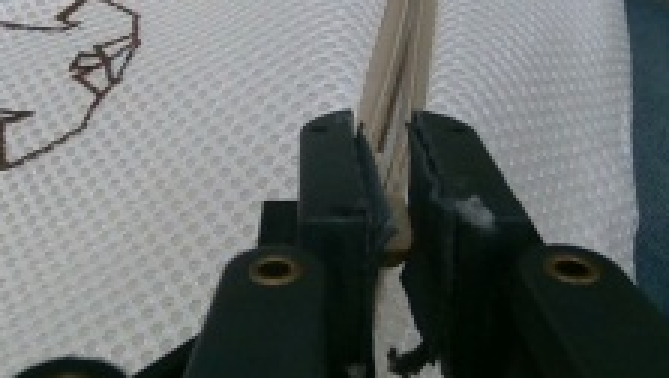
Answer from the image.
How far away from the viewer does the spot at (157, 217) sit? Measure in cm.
Roughly 17.1 centimetres from the viewpoint.
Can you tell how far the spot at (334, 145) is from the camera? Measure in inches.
Around 3.9 inches.
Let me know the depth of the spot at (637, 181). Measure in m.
0.284 metres, roughly.
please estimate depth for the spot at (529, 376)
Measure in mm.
I'd say 73 millimetres.
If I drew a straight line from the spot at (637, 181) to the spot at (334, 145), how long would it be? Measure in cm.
22.7 centimetres
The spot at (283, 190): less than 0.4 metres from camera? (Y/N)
Y
